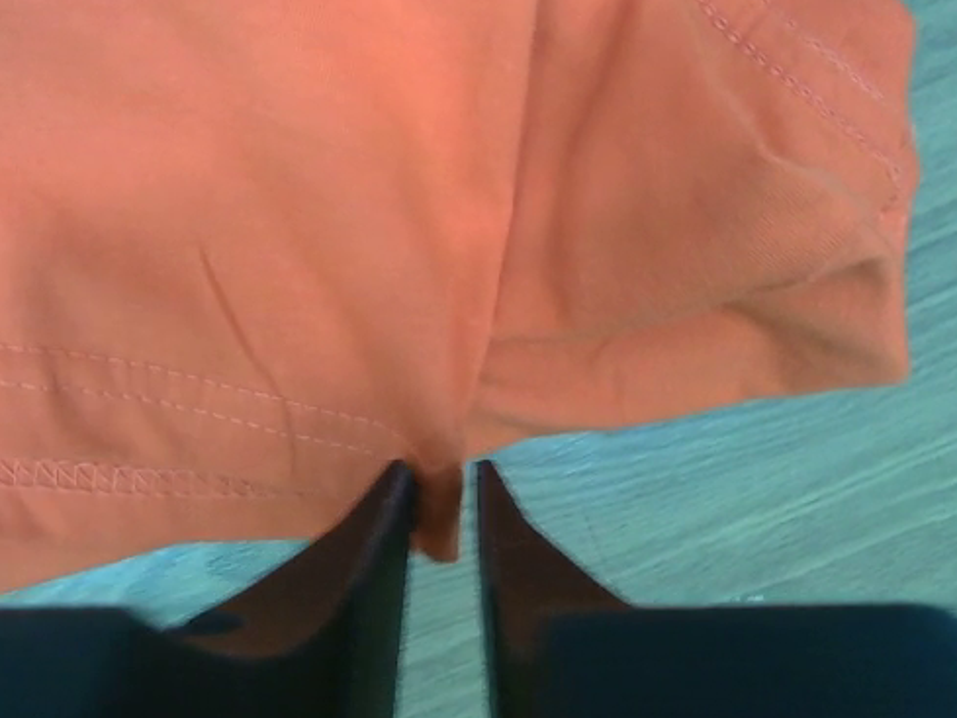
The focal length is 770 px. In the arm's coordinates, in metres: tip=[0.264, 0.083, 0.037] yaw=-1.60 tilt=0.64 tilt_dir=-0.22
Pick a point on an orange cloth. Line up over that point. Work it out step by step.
Orange cloth: pixel (241, 204)
Going straight down, the gripper lands at: (435, 465)
Error right in the image ≈ -0.035 m
Error up in the image ≈ 0.053 m
Image right, in the arm's axes = (cos(yaw), sin(yaw)) = (cos(-1.60), sin(-1.60)) = (-0.029, -1.000)
Image up, in the arm's axes = (-sin(yaw), cos(yaw)) = (1.000, -0.029)
Move = error right × image right + error up × image up = -0.035 × (-0.029, -1.000) + 0.053 × (1.000, -0.029) = (0.054, 0.033) m
Target = tip + move = (0.264, 0.083) + (0.054, 0.033) = (0.318, 0.116) m
Length of the move = √(0.054² + 0.033²) = 0.063 m
Lined up to begin with (within 0.02 m)? 0.063 ≥ 0.02, so no
